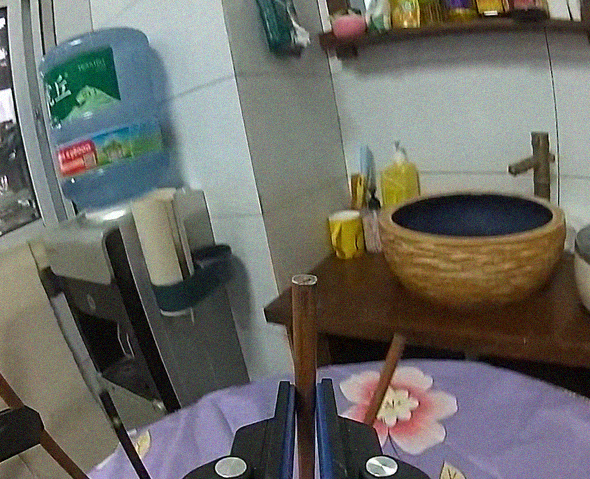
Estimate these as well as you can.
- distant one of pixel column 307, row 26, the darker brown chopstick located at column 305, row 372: Pixel column 307, row 26.
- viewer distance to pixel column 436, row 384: 47.9 cm.
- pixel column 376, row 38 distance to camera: 87.5 cm.
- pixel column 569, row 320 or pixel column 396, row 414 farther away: Pixel column 569, row 320.
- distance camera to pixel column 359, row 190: 105.1 cm.
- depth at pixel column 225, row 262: 82.2 cm.
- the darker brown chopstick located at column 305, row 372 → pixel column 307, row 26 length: 102.7 cm.
